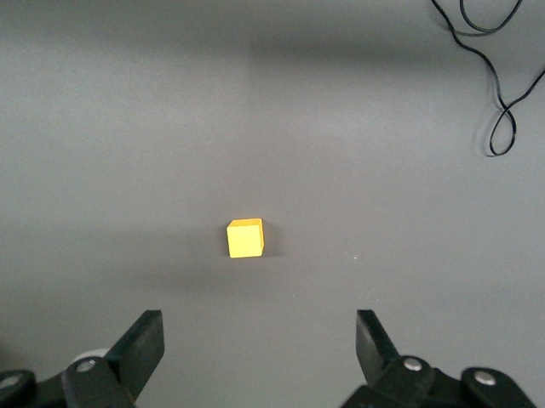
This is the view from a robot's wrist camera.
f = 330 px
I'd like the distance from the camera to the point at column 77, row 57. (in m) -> Its depth is about 0.522 m.
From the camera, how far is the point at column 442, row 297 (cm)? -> Roughly 56.7 cm.
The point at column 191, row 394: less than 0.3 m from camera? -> nope
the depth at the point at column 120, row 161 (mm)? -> 548 mm.
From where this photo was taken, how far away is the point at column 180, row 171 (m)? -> Somewhere near 0.547 m.
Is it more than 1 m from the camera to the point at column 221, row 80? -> nope
